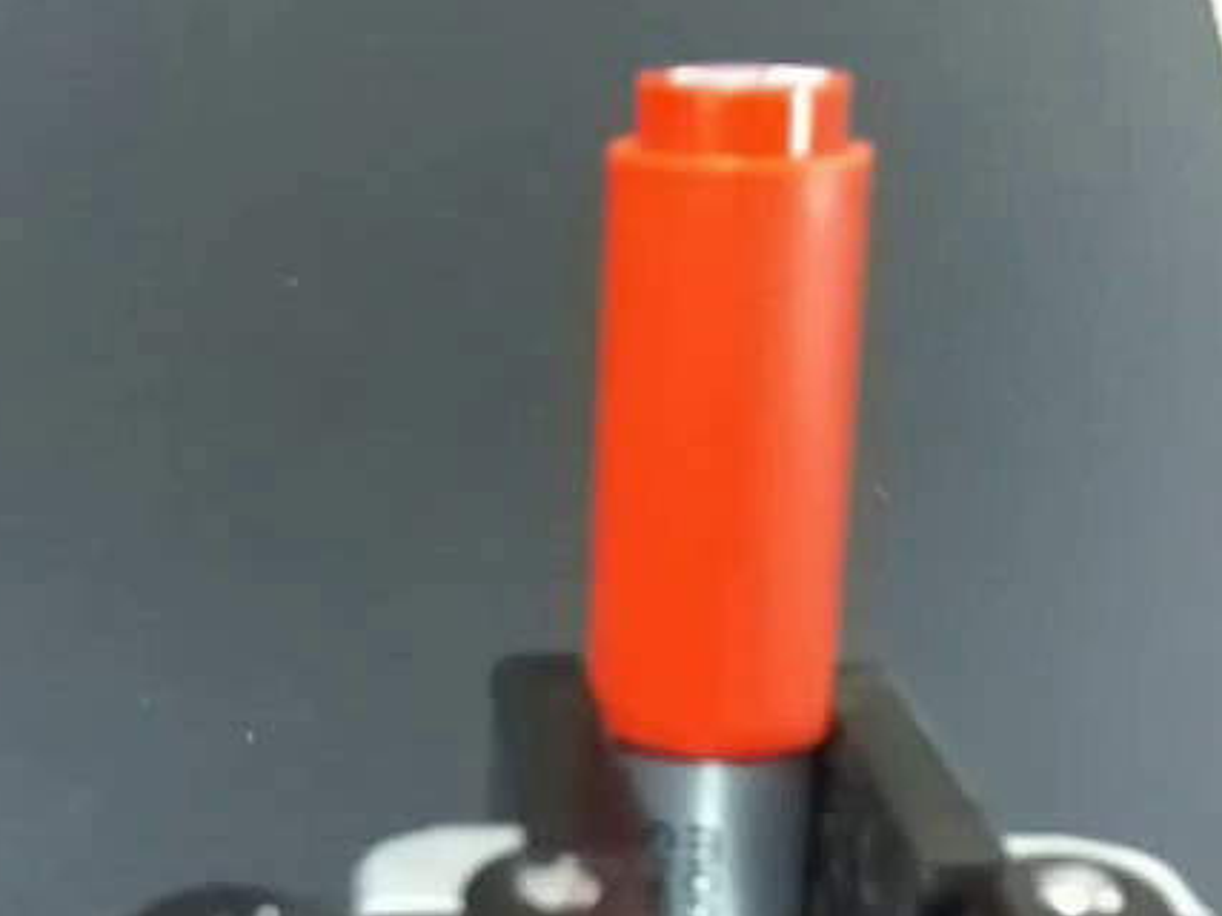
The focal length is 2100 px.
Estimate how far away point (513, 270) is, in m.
0.451
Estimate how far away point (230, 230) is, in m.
0.436
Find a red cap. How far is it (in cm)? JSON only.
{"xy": [734, 221], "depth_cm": 14.6}
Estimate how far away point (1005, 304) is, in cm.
48.1
